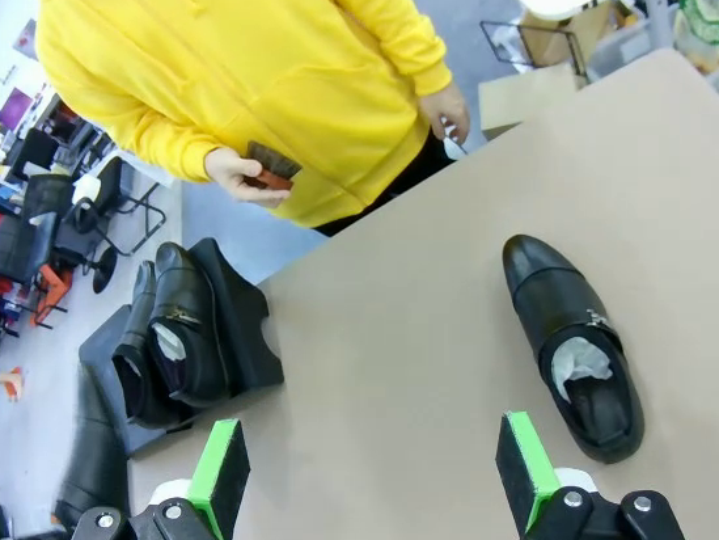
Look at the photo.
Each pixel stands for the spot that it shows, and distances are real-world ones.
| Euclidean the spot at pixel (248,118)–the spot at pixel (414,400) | 47.5 cm. |
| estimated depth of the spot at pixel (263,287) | 77.2 cm. |
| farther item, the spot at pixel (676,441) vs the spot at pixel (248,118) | The spot at pixel (248,118). |
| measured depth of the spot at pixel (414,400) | 56.2 cm. |
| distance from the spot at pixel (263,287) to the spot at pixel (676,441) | 63.1 cm. |
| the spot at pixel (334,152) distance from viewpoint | 80.1 cm. |
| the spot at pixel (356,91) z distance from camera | 72.4 cm. |
